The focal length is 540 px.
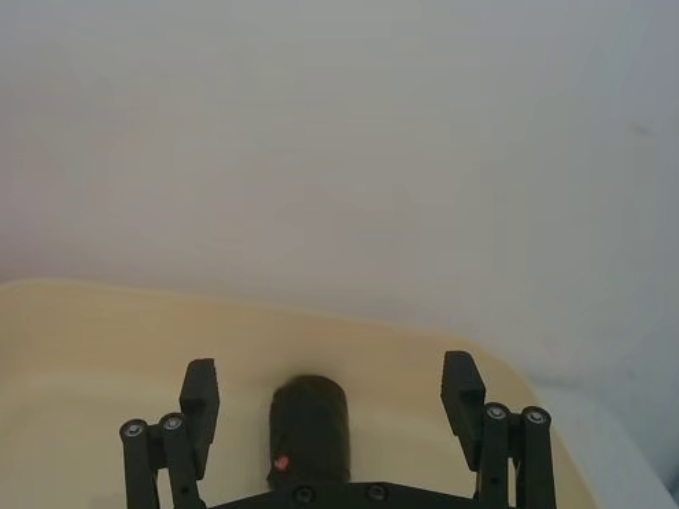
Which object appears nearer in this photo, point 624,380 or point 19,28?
point 19,28

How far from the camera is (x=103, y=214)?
1.212 feet

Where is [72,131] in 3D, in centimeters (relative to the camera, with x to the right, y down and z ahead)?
(-17.4, -8.1, 33.9)

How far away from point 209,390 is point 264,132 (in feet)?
0.736

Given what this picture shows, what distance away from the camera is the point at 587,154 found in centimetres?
34.9

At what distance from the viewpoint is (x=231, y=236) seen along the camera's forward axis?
15.18 inches

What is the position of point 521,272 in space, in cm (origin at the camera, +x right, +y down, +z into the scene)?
(13.1, 1.3, 39.8)

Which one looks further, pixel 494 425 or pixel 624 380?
pixel 624 380

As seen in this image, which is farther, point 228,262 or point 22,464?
point 228,262

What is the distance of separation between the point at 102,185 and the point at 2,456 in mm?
177

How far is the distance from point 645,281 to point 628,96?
144 mm

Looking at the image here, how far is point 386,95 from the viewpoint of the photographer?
334mm

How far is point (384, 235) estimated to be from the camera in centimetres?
38.9

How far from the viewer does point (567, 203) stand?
0.370 meters

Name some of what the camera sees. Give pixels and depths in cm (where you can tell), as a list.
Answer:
- garbage bag (309, 430)
- cream bin (43, 372): 32.2 cm

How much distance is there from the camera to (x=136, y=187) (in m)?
0.362

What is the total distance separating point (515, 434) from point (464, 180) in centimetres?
24.2

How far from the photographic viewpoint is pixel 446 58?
1.050 ft
